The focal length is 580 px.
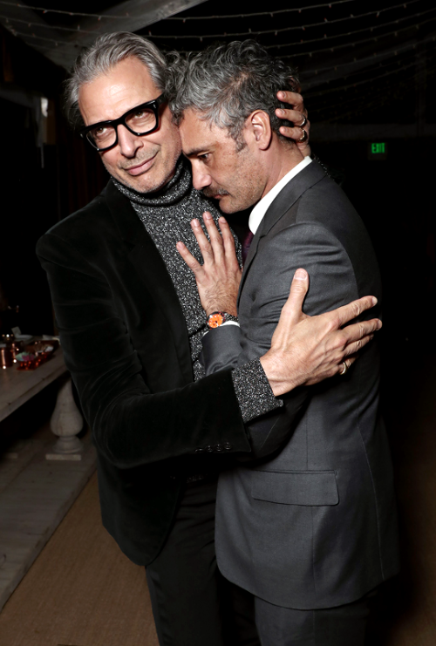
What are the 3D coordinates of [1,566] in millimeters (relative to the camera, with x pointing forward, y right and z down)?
(2789, -1042, 1170)

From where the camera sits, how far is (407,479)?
12.1 feet

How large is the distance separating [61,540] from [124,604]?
0.68 meters

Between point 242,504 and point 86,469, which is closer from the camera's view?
point 242,504

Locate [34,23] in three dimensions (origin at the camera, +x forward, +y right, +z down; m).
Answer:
(3.64, -1.15, -1.88)

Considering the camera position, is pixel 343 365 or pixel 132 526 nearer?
pixel 343 365

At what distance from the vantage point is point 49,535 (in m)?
3.13

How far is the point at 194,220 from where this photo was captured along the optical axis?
5.22 feet

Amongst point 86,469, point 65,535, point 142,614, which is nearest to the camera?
point 142,614

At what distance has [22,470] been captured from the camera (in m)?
3.88

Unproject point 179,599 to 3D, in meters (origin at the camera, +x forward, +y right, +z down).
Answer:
(1.65, -0.11, 0.78)

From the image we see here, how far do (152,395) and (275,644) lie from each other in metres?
0.67

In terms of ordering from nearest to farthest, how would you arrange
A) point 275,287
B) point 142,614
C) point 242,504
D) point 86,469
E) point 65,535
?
1. point 275,287
2. point 242,504
3. point 142,614
4. point 65,535
5. point 86,469

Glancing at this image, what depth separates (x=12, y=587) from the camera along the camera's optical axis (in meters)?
2.68

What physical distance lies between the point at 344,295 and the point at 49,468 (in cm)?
320

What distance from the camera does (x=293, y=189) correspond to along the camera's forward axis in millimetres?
1260

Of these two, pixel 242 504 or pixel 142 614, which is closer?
pixel 242 504

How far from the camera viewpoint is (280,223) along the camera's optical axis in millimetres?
1231

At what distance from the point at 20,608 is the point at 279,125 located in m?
2.35

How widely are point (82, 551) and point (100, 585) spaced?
0.33 metres

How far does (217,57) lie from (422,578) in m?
2.49

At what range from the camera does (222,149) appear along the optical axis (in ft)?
4.46

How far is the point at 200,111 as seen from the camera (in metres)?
1.34
